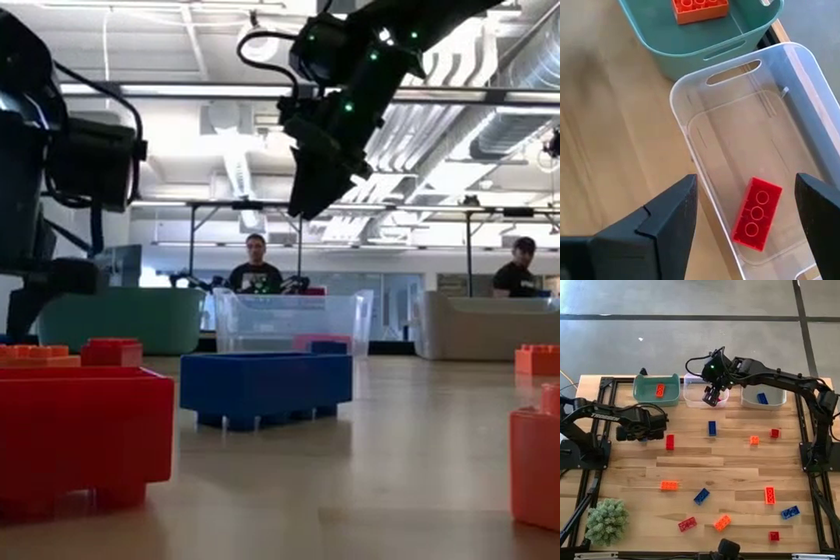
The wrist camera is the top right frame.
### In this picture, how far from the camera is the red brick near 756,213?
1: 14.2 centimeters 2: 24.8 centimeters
2

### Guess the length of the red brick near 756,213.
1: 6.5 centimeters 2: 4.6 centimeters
1

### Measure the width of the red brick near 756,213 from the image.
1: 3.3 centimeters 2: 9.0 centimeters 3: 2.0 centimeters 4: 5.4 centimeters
1

